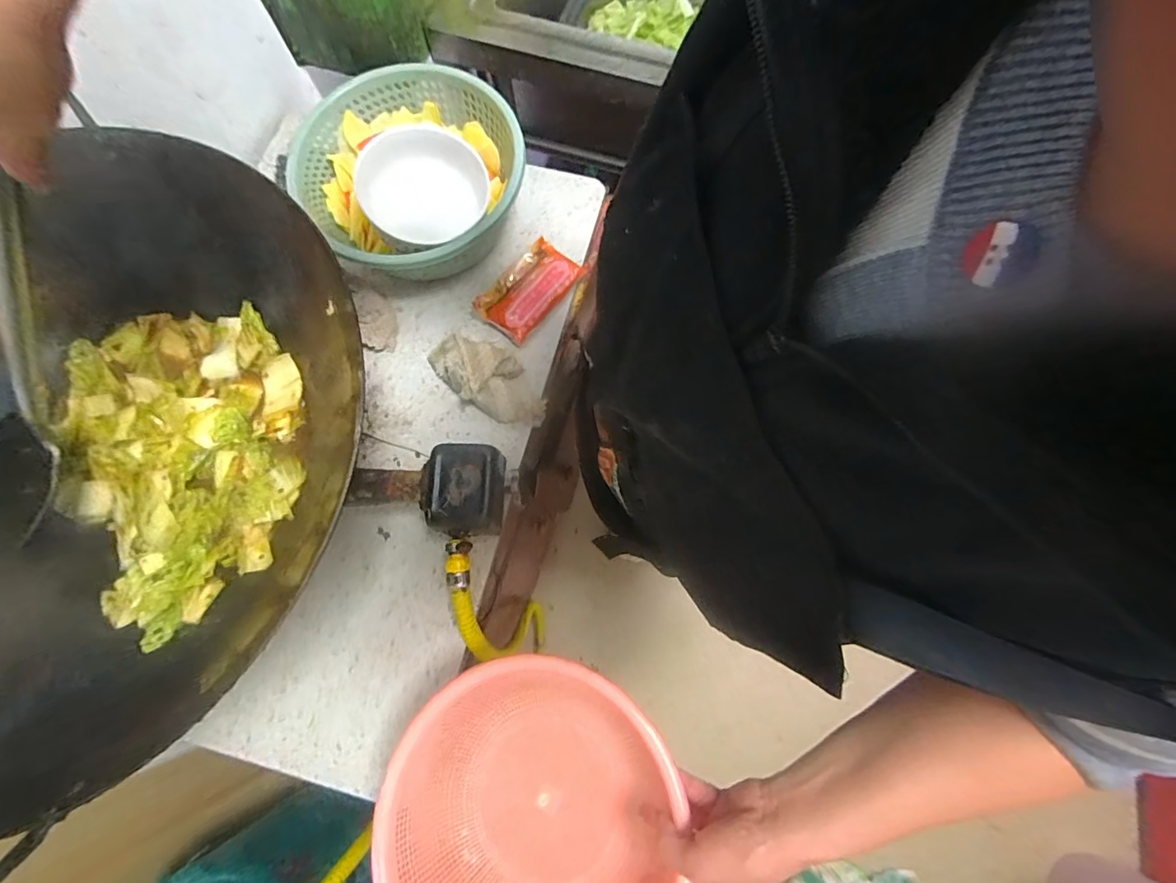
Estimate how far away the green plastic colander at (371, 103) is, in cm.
63.9
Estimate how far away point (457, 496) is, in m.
0.52
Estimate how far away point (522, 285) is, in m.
0.64
